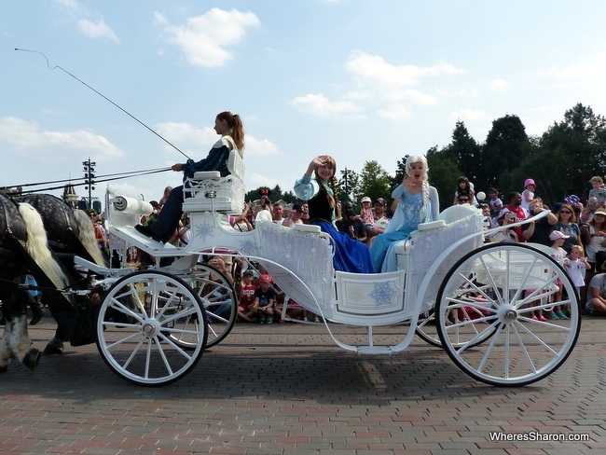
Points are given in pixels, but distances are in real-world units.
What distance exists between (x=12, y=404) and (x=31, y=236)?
164cm

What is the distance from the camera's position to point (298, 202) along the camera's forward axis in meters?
8.88

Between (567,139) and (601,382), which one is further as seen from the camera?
(567,139)

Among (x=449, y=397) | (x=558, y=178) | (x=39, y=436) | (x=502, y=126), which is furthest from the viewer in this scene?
(x=502, y=126)

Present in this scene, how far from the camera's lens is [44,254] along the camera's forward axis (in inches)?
214

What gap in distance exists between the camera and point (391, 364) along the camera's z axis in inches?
226

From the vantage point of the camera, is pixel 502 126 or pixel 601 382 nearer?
pixel 601 382

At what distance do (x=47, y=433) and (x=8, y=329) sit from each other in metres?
1.82

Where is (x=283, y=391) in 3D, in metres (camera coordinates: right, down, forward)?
(-0.16, 1.37, 4.76)

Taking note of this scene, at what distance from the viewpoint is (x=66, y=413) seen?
4.20m

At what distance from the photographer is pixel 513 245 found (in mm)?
4668

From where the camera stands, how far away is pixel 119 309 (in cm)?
480

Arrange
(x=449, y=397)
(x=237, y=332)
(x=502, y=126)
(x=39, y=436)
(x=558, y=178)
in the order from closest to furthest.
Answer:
(x=39, y=436)
(x=449, y=397)
(x=237, y=332)
(x=558, y=178)
(x=502, y=126)

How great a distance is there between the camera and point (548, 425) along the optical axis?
381cm

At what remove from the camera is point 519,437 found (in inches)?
142

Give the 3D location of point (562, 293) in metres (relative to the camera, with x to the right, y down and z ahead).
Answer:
(4.37, 1.11, 9.53)

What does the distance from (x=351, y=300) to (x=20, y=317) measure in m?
3.10

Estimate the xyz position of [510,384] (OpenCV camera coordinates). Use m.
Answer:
(1.71, 1.30, 4.68)

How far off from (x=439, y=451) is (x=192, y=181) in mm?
3108

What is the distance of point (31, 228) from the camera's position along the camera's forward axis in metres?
5.40

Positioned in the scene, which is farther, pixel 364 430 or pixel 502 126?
pixel 502 126

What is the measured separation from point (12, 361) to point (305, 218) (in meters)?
4.33

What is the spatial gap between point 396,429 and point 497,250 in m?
1.76
